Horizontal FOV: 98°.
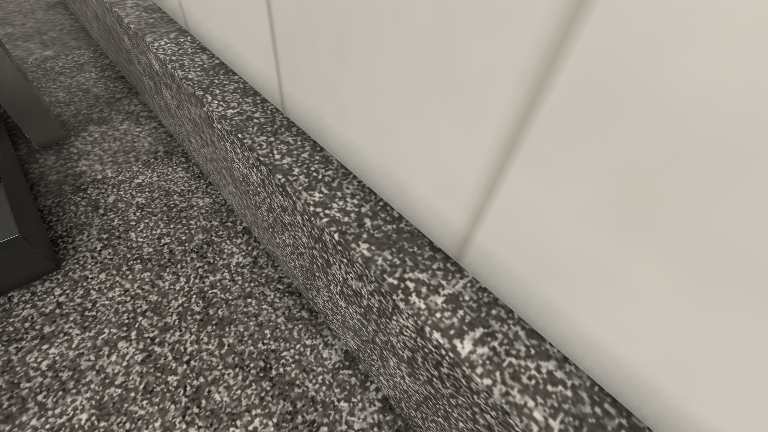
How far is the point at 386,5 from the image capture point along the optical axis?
201mm

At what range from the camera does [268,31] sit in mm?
318

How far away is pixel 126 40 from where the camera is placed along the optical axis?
550 millimetres

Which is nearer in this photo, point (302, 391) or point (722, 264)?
point (722, 264)

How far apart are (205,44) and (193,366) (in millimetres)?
420

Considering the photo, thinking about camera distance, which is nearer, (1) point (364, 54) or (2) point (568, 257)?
(2) point (568, 257)

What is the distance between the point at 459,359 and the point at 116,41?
2.653ft

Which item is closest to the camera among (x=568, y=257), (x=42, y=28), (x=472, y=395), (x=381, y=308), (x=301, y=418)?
(x=568, y=257)

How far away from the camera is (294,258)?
41.1cm

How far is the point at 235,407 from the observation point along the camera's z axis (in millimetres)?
378

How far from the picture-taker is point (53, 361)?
1.279 ft

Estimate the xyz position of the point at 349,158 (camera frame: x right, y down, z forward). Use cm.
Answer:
(-3.3, -5.5, 31.8)

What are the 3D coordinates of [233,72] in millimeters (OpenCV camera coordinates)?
(-191, -182, 426)

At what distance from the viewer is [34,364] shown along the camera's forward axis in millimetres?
386

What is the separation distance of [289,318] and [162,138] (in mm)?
472

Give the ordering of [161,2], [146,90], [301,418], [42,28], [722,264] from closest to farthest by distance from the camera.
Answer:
[722,264]
[301,418]
[161,2]
[146,90]
[42,28]

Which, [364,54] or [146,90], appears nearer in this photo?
[364,54]

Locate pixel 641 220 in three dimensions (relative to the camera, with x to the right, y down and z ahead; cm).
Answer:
(11.7, 0.2, 15.2)

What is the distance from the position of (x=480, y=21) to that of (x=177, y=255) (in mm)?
508

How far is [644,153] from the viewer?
0.139m

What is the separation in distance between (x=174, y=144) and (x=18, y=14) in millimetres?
793

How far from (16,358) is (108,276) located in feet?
0.392

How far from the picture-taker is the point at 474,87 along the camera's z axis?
0.600 ft
